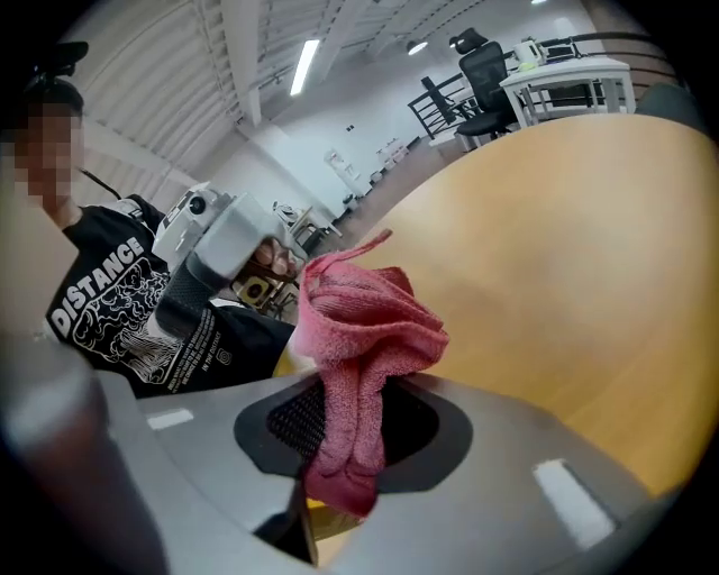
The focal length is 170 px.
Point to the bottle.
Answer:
(327,518)

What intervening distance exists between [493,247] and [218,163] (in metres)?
4.269

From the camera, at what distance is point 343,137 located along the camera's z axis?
10.188 feet

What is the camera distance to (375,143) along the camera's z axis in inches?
134.22

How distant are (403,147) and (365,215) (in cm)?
260.4

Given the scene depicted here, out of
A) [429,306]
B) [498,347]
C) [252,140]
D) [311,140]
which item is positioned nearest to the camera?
[498,347]

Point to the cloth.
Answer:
(365, 327)

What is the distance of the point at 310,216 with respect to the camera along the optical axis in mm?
2747

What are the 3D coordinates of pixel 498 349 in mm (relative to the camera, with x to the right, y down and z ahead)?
(98, 46, 94)

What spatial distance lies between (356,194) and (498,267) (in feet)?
13.270

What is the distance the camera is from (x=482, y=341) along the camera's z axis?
10.5 centimetres

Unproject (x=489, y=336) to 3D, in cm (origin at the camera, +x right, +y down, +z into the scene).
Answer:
(9.6, 3.8, 10.3)

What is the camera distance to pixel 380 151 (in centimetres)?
350.4

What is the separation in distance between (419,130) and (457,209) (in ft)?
18.467

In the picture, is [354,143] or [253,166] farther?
[354,143]

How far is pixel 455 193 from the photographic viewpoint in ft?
0.739

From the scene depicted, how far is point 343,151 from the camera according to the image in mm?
3211

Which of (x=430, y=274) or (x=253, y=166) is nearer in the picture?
(x=430, y=274)

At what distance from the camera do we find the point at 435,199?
25.3 centimetres
